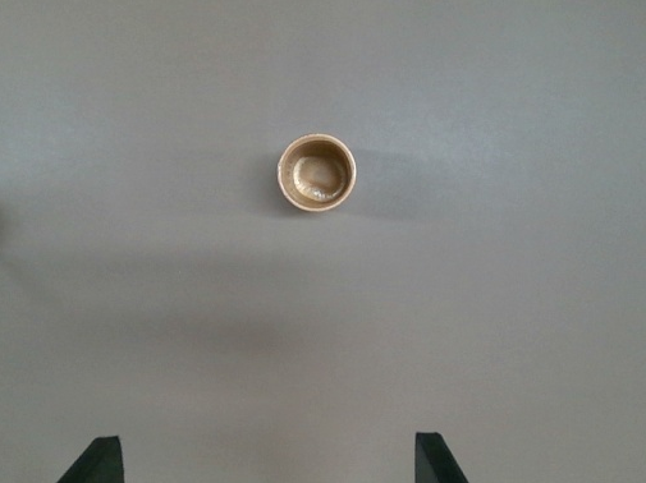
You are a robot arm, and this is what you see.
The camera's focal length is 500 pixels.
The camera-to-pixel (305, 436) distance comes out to 68.3 centimetres.
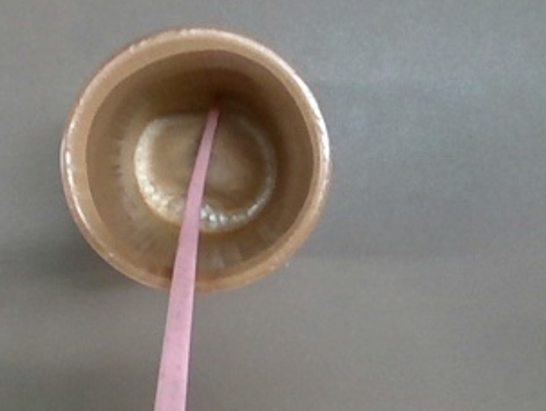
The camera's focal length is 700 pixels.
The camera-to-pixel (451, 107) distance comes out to 33.9 centimetres.
